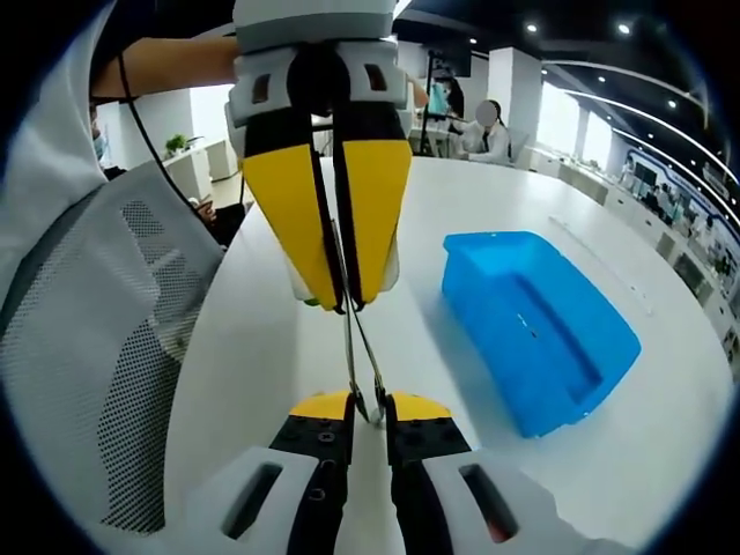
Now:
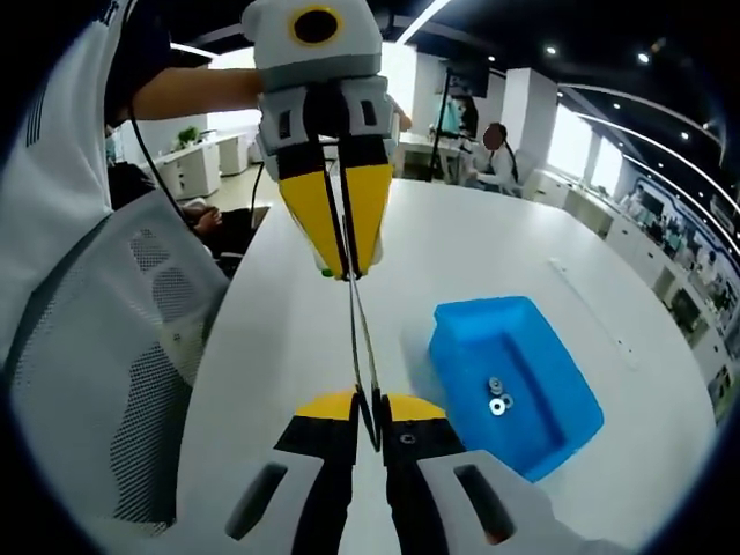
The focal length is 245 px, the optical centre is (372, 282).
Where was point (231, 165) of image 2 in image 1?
[221, 170]
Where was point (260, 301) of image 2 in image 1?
[259, 264]
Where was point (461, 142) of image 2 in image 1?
[450, 123]
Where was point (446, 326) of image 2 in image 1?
[459, 257]
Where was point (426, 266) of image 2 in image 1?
[427, 222]
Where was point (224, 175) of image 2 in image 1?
[215, 180]
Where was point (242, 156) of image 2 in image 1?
[231, 159]
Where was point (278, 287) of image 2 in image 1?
[277, 250]
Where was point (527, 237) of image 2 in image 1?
[525, 198]
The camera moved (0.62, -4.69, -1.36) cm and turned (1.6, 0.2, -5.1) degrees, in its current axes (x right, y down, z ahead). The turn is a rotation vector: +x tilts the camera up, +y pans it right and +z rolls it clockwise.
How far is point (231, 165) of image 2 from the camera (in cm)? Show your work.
In image 1: (221, 170)
Lens distortion: too large to triangulate
Estimated depth: about 311.9 cm
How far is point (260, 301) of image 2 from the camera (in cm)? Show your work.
In image 1: (259, 264)
Lens distortion: too large to triangulate
Estimated depth: about 26.8 cm
